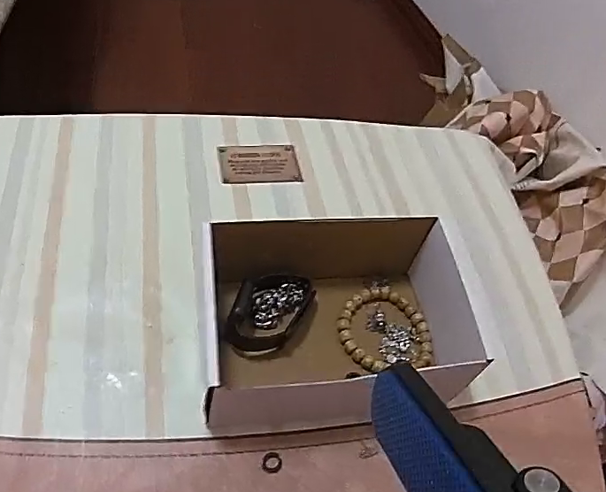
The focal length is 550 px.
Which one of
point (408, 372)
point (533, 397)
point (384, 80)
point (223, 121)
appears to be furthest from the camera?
point (384, 80)

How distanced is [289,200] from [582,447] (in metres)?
0.336

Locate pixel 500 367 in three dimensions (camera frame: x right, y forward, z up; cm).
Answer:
(16.4, 41.4, -9.7)

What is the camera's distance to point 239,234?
14.70 inches

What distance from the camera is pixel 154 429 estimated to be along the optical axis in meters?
0.335

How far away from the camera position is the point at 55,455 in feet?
1.011

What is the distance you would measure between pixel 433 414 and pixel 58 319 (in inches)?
13.28

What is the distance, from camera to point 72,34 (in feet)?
4.512

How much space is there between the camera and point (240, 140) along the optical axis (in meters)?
0.521

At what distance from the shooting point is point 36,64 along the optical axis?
1270 millimetres

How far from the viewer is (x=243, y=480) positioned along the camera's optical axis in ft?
1.072

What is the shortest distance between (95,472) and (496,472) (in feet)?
0.972

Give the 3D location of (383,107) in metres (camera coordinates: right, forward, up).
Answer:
(0.220, 1.374, 0.349)

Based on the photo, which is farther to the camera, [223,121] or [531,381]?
[223,121]

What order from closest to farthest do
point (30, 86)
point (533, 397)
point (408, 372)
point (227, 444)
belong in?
point (408, 372), point (227, 444), point (533, 397), point (30, 86)

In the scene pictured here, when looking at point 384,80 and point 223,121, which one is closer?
point 223,121

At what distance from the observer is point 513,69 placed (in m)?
1.196

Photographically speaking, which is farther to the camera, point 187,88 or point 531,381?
point 187,88

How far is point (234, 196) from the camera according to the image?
1.555 ft

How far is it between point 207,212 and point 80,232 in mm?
109

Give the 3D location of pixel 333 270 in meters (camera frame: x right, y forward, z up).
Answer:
(0.024, 0.425, -0.019)

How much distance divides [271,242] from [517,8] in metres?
1.068

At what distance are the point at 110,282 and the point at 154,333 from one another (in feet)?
0.184
